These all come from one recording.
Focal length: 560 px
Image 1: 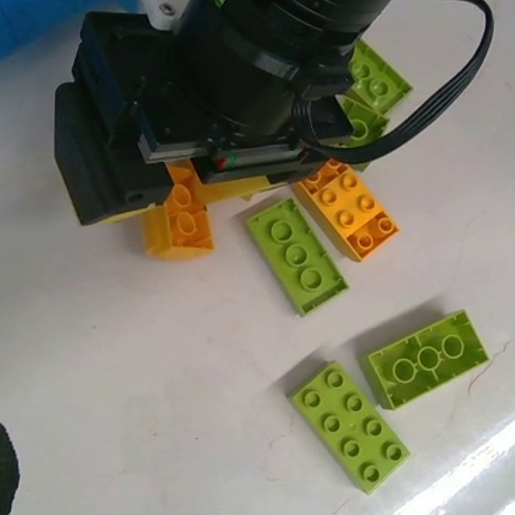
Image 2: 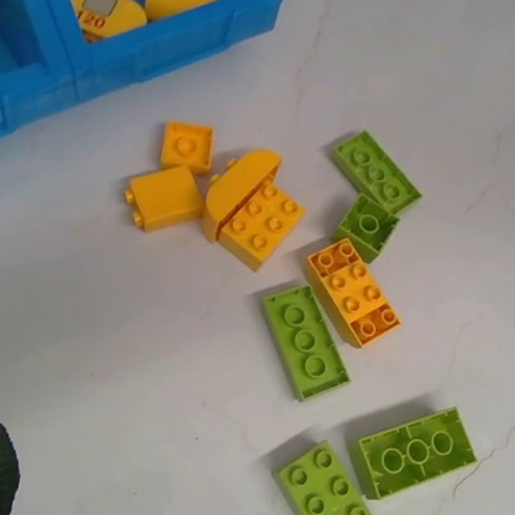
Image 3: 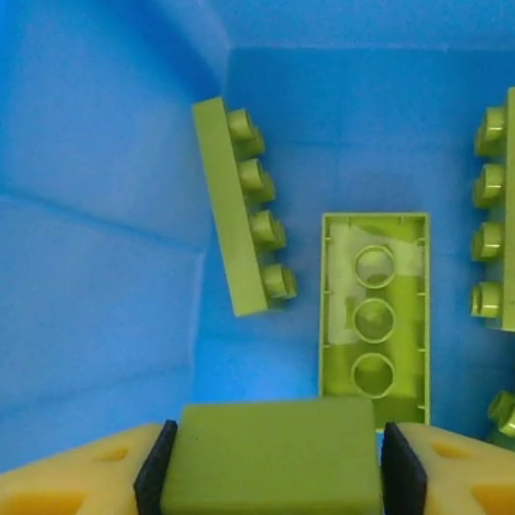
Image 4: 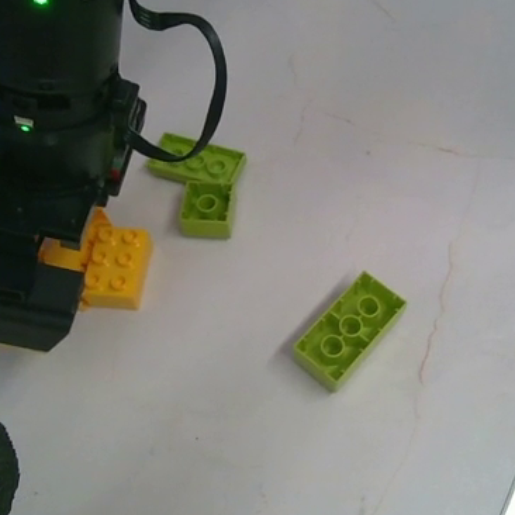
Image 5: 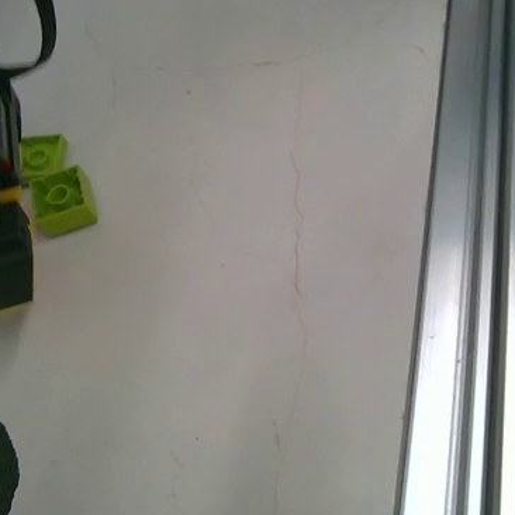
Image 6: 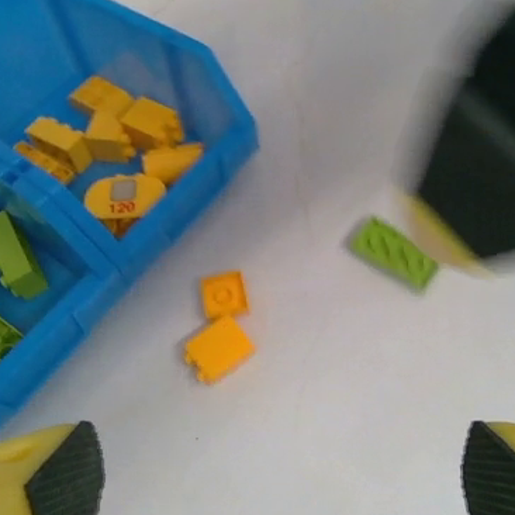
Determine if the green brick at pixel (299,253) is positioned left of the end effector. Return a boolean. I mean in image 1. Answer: False
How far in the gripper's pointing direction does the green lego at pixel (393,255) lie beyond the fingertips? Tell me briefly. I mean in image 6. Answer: Something like 0.298 m.
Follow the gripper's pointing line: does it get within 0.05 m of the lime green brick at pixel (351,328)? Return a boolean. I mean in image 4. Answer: False
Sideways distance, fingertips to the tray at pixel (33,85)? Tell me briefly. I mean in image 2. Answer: 0.137 m left, approximately.
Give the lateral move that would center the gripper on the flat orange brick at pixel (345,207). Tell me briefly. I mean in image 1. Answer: Just about 0.039 m right.
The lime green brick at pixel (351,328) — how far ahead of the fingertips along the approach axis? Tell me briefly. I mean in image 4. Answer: About 0.196 m along the axis.
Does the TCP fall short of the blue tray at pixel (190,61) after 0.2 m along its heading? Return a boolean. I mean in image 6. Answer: True
